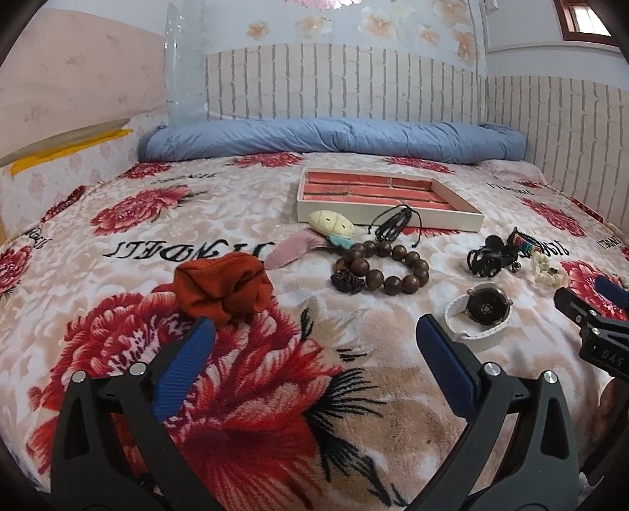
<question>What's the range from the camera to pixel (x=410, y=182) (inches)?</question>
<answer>I'd estimate 21.9 inches.</answer>
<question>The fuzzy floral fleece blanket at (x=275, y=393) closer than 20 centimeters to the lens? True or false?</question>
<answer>True.</answer>
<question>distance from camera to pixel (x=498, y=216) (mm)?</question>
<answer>Roughly 431 millimeters.</answer>
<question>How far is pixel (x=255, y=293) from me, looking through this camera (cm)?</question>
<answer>Somewhere near 17.4 centimeters.</answer>
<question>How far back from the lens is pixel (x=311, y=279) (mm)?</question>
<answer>Pixel (x=311, y=279) sits about 254 millimeters away.</answer>
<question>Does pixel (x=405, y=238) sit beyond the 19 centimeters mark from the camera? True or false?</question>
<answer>True.</answer>
